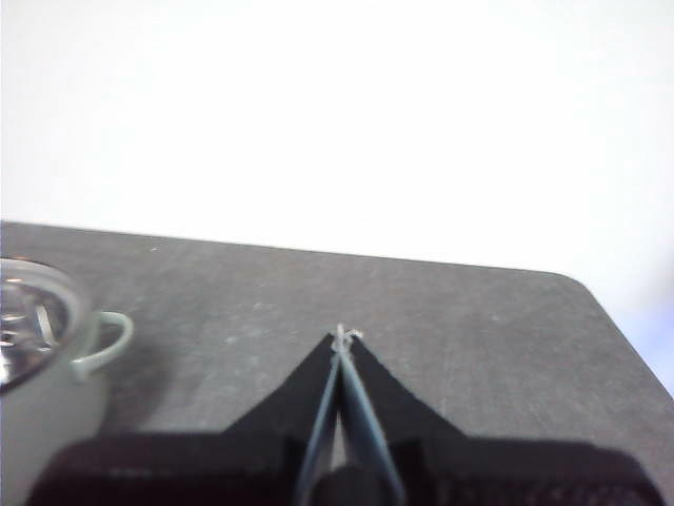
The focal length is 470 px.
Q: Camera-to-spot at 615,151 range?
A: 73.2 cm.
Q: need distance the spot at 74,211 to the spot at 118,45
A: 29.8 cm.
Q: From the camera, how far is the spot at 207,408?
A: 50.3 cm.
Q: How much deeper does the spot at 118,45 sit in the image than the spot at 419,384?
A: 13.6 cm.
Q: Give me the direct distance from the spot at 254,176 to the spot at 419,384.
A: 43.0 cm.
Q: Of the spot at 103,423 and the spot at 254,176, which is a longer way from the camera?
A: The spot at 254,176.
